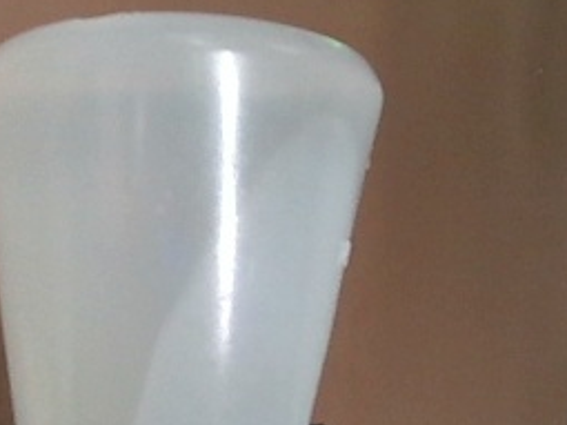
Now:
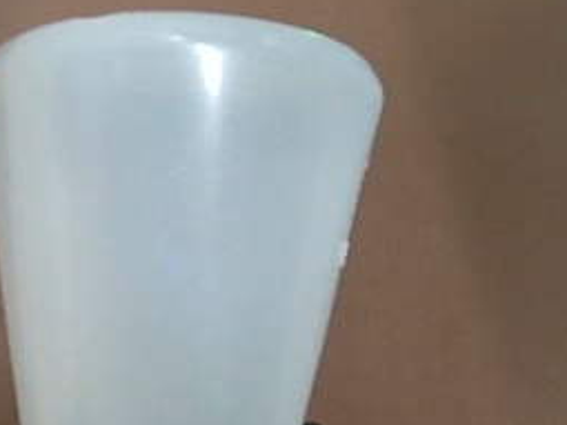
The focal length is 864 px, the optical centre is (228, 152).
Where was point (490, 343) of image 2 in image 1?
[385, 323]
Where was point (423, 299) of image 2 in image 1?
[344, 287]
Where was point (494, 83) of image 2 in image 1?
[442, 106]
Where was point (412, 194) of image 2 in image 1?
hidden
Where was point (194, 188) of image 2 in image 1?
moved
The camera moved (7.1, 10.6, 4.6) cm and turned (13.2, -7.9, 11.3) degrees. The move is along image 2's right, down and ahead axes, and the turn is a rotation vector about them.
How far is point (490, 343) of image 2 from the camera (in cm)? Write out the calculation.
Same point in image 1: (385, 323)
Lens distortion: small
Without the rotation = (385, 323) rotated by (-13.2, 7.9, -11.3) degrees = (584, 502)
Disparity in y = 502 − 343 = 159 px
Pixels from centre = 502 − 152 = 350 px
Depth = (focal length × move down − pixels from centre × move ahead) ÷ disparity = (864 × 10.6 − 350 × 4.6) ÷ 159 = (9158.4 − 1610) ÷ 159 = 7548.4 ÷ 159 = 47.5 cm
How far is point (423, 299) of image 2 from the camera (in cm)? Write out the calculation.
Same point in image 1: (344, 287)
Lens distortion: small
Without the rotation = (344, 287) rotated by (-13.2, 7.9, -11.3) degrees = (528, 468)
Disparity in y = 468 − 299 = 169 px
Pixels from centre = 468 − 152 = 316 px
Depth = (focal length × move down − pixels from centre × move ahead) ÷ disparity = (864 × 10.6 − 316 × 4.6) ÷ 169 = (9158.4 − 1453.6) ÷ 169 = 7704.8 ÷ 169 = 45.6 cm
